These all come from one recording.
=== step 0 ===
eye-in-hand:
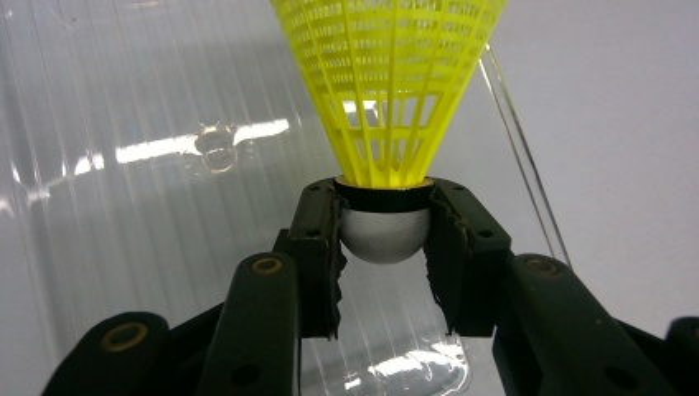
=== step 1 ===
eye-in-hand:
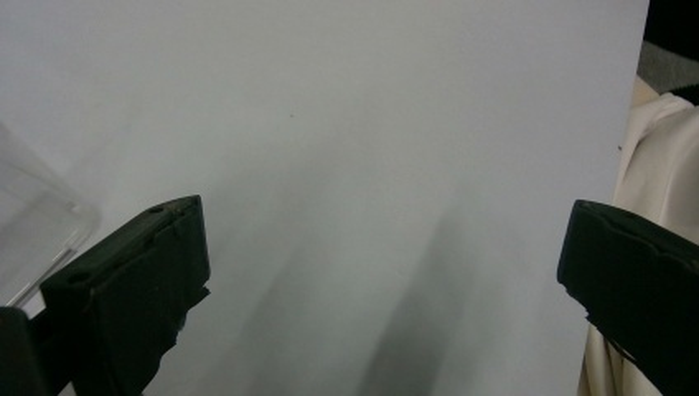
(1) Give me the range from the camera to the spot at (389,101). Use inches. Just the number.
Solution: 7
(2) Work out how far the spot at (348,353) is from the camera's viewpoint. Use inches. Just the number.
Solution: 5
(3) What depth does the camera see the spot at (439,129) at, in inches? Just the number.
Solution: 7
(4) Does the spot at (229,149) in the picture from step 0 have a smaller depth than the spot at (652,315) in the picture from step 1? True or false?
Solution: False.
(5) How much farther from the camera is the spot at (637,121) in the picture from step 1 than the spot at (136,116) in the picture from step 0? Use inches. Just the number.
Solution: 4
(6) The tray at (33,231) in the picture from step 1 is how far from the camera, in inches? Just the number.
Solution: 5
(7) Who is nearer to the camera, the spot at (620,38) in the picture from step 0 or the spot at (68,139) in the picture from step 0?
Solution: spot at (68,139) in the picture from step 0
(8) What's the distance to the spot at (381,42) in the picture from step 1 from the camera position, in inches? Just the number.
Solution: 8
